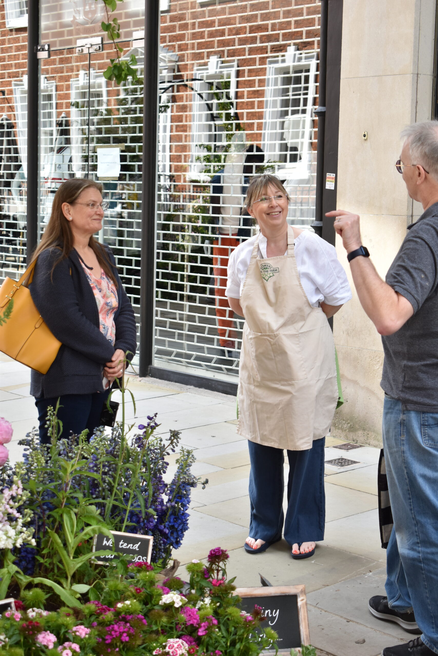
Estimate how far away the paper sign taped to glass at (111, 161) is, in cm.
1161.8
